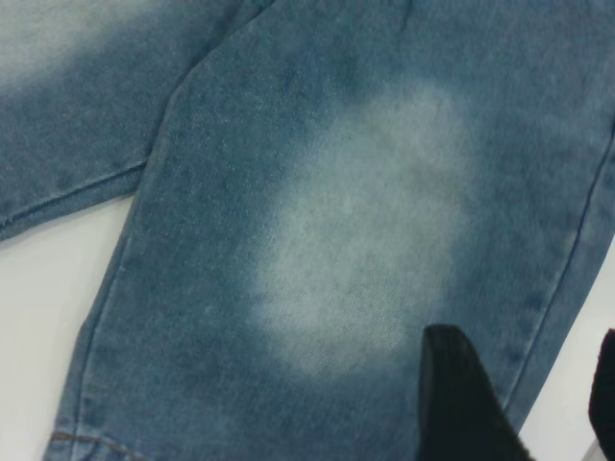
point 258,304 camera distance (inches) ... 11.2
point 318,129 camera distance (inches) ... 12.0
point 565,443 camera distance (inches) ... 11.7
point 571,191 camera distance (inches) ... 12.6
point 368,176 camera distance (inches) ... 12.1
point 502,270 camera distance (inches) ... 12.1
